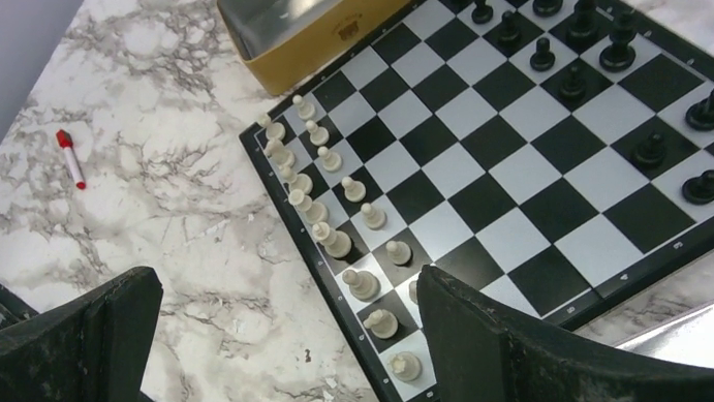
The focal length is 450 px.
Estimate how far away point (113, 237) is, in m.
0.47
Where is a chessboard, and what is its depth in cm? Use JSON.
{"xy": [504, 149], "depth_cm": 30.2}
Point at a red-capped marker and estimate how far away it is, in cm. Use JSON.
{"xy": [63, 138], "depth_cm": 55.7}
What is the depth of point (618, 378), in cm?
5.5
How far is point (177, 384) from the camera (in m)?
0.37
